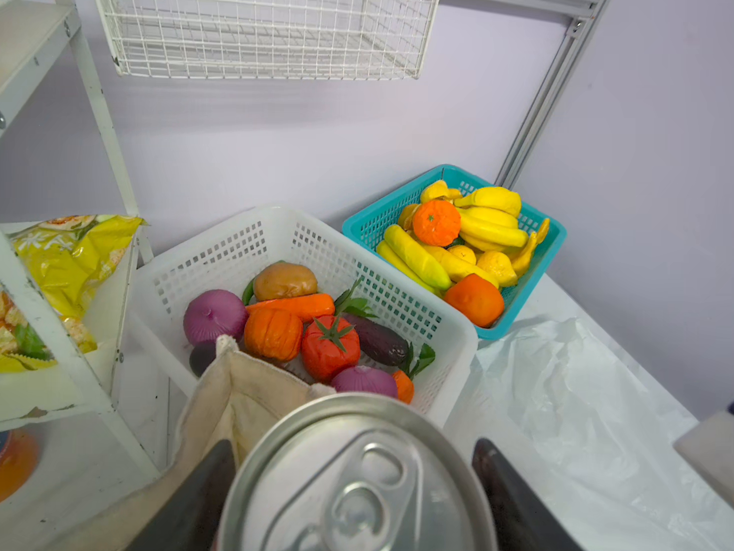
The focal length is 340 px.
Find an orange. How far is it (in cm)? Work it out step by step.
Position in the image: (472, 295)
Edges: (457, 283), (498, 316)
Size in the image = √((498 - 457)² + (316 - 283)²) = 53 px
True size ≈ 6.5 cm
Depth = focal length · true size / size in the image = 340 · 6.5 / 53 = 41.7 cm
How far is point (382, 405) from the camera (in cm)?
8.2
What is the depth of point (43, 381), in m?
0.231
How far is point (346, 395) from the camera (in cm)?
8.3
